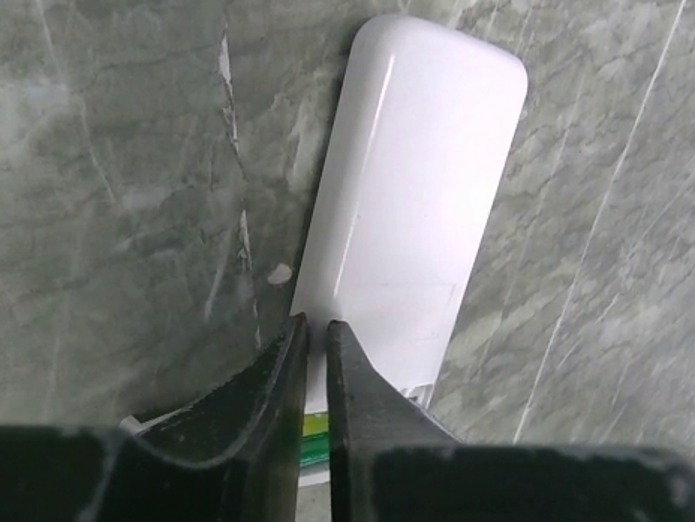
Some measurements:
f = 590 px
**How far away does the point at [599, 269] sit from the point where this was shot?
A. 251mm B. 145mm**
A

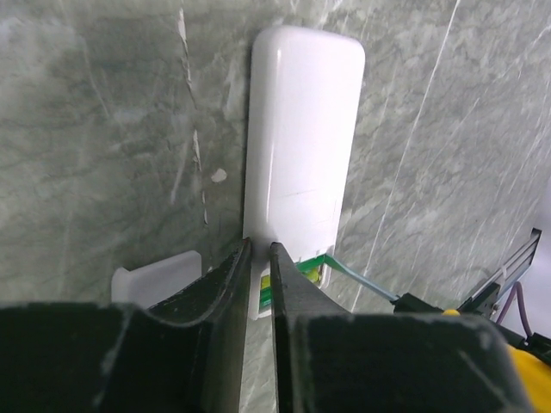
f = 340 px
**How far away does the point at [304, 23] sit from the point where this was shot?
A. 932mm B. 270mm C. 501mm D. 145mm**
D

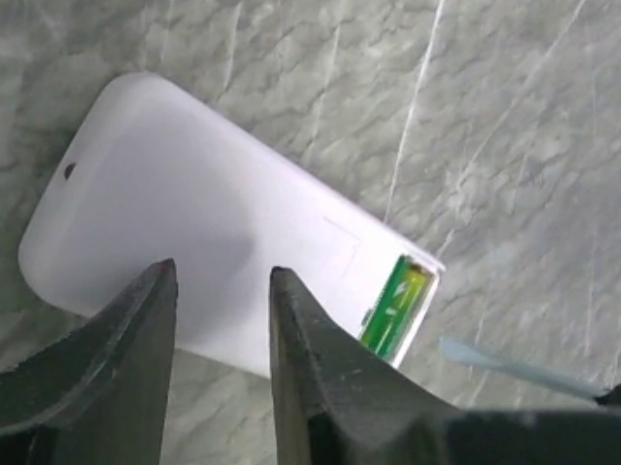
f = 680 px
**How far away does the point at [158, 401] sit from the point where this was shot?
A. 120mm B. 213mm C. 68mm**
A

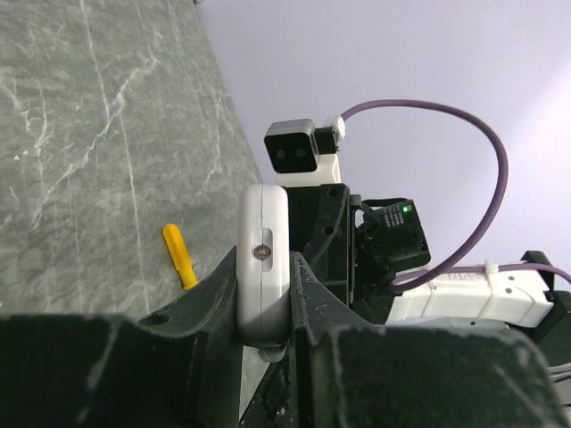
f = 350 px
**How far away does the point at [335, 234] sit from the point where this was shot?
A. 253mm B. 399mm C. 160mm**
A

